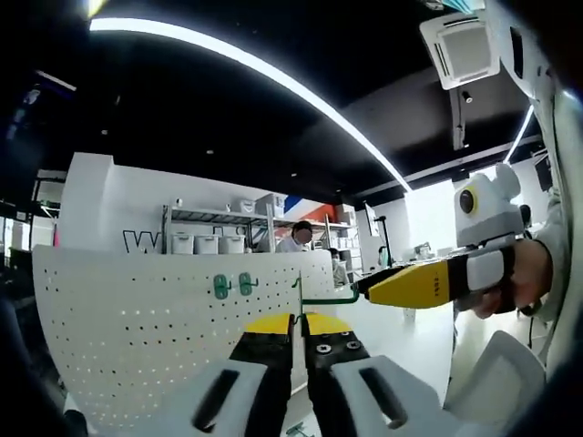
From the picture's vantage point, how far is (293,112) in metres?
2.278

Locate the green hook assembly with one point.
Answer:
(326, 301)

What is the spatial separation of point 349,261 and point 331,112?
3.676m

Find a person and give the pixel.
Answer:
[296, 238]

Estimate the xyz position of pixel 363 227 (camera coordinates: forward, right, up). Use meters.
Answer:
(5.430, 1.995, -0.134)

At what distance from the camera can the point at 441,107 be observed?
2043 millimetres

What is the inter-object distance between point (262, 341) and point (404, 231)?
19.291ft

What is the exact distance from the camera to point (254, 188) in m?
3.523

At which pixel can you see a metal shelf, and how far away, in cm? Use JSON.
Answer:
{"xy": [214, 228], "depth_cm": 284.3}

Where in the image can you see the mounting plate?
(137, 319)

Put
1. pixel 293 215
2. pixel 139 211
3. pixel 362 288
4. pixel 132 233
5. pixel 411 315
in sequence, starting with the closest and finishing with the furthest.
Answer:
pixel 362 288, pixel 411 315, pixel 132 233, pixel 139 211, pixel 293 215

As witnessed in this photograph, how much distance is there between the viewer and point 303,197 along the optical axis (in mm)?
4484

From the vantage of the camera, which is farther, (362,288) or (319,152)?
(319,152)

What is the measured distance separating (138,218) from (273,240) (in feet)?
6.627

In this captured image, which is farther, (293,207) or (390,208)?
(390,208)

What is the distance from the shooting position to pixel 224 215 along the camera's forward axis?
252.5cm

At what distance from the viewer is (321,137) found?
2.843m

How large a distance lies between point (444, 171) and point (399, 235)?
2.357m

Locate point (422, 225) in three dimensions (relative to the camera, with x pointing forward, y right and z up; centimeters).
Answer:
(467.8, 365.0, -7.8)

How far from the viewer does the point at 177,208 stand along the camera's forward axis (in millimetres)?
1954

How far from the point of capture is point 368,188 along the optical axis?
500.2 centimetres
